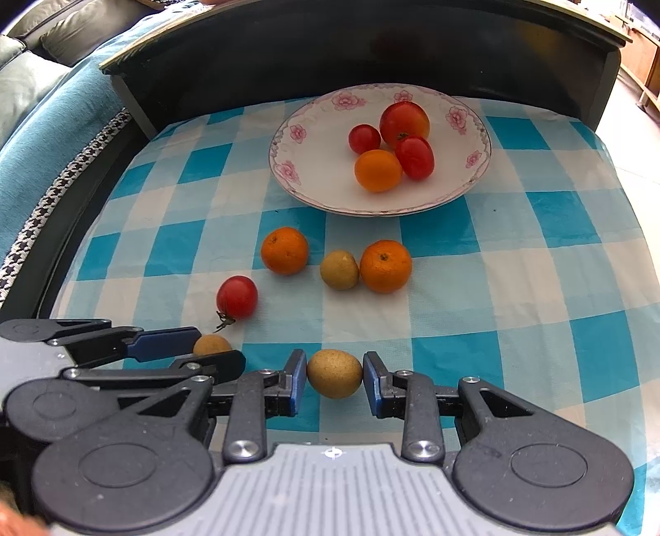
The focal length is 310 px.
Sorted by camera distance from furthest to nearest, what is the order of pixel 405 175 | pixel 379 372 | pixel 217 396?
1. pixel 405 175
2. pixel 379 372
3. pixel 217 396

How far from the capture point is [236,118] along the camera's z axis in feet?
1.073

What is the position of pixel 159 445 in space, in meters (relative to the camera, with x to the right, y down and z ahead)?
(-0.036, 0.033, 0.051)

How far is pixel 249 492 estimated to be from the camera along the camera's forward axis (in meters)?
0.044

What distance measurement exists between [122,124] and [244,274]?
0.393 m

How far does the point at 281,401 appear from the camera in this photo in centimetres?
9.3

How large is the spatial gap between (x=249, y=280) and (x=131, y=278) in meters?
0.137

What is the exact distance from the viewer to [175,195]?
28.0 centimetres

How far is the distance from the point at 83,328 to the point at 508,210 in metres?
0.305

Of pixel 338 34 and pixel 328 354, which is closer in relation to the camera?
pixel 328 354

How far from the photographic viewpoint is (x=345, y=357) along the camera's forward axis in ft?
0.444

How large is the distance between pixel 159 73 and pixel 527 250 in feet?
1.488

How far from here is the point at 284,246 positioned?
0.645ft

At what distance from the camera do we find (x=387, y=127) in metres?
0.223

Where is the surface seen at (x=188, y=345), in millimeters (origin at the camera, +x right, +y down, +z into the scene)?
(-94, 38, 185)

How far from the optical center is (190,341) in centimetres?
18.7

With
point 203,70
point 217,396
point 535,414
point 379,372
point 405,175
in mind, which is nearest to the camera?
point 535,414

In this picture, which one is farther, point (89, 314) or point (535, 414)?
point (89, 314)

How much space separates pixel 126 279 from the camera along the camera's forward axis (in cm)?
24.1

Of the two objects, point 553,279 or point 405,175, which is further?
point 405,175

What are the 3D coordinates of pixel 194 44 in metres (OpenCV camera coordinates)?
(-0.158, -0.280, 0.244)

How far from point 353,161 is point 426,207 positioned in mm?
99

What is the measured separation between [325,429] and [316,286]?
0.094m
